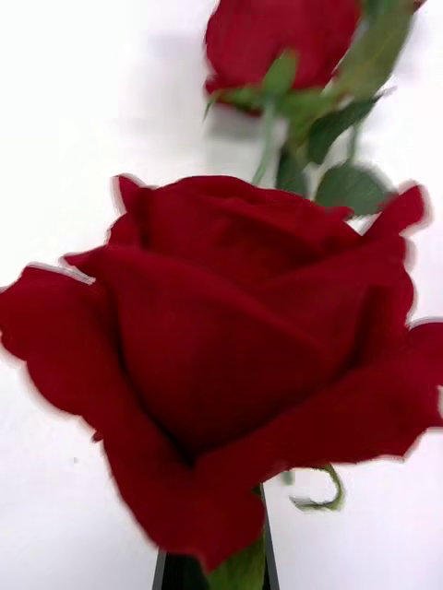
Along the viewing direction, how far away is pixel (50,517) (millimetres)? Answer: 204 mm
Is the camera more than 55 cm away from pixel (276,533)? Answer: no
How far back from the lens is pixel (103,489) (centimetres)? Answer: 21.2 cm
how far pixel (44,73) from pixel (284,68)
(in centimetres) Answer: 13.8 cm
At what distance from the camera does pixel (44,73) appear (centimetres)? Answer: 20.9 cm
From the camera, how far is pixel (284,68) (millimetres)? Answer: 188 mm
